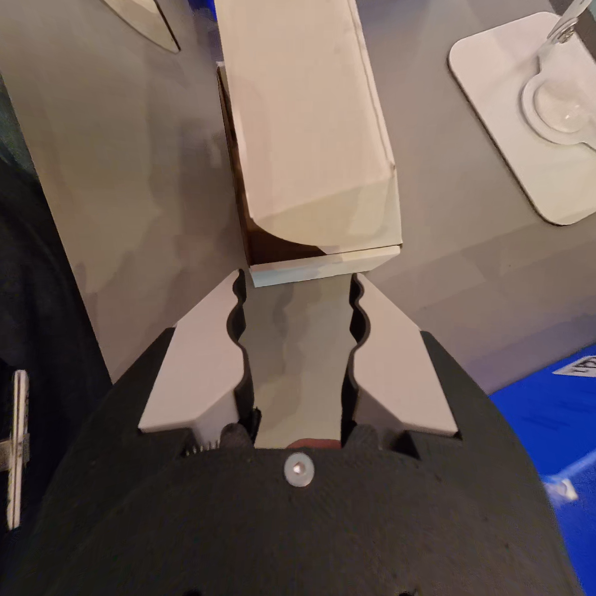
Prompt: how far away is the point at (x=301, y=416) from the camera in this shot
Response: 20.1 cm

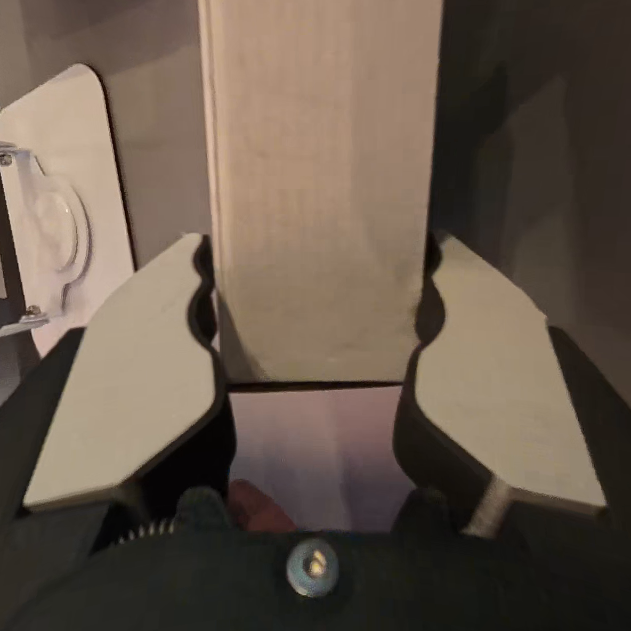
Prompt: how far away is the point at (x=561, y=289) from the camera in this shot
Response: 17.0 cm

